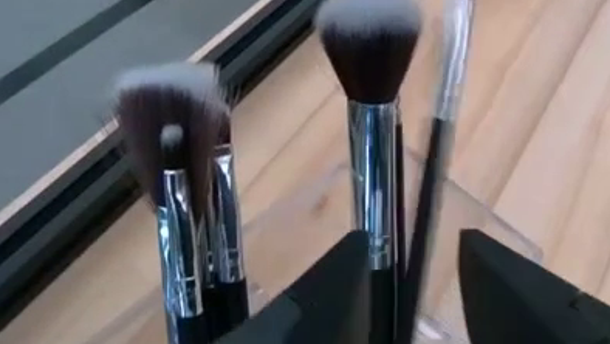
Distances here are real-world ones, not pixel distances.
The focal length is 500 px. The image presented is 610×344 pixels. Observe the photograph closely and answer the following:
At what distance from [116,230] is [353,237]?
142 mm

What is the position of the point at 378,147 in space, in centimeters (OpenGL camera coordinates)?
(1.9, 0.6, -12.6)

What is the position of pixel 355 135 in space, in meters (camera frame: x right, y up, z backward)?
(0.013, 0.009, -0.129)

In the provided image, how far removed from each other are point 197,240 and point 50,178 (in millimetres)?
129

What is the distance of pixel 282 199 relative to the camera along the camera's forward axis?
0.724ft

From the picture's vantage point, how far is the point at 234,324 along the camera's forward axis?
0.394 ft

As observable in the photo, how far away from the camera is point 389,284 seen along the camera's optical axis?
133mm

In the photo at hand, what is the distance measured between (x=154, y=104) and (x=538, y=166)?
18.9 centimetres

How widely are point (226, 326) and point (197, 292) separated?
1.2cm

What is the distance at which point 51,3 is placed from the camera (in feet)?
4.94

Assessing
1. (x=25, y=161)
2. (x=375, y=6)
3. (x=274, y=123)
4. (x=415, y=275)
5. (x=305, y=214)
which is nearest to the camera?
(x=375, y=6)

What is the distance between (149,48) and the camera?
1.41 meters

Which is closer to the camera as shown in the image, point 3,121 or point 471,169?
point 471,169

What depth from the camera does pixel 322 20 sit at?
0.391 ft

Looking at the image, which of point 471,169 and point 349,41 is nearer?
point 349,41

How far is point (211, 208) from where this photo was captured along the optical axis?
0.373 ft

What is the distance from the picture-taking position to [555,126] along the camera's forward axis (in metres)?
0.24

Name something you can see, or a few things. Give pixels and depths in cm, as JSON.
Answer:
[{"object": "brushes", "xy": [191, 180], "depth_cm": 10.7}, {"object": "thin brush", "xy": [434, 151], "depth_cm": 13.1}]
